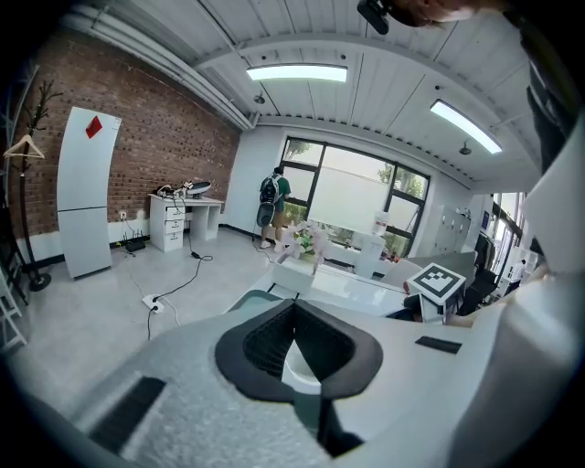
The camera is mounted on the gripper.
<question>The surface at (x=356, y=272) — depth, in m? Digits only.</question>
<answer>2.461</answer>
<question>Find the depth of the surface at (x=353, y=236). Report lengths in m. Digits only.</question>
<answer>2.963</answer>
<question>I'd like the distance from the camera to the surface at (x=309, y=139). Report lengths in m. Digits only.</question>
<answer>2.853</answer>
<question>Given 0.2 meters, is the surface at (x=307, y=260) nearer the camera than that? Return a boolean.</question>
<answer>False</answer>
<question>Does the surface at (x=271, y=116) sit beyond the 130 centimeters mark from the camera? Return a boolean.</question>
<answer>True</answer>
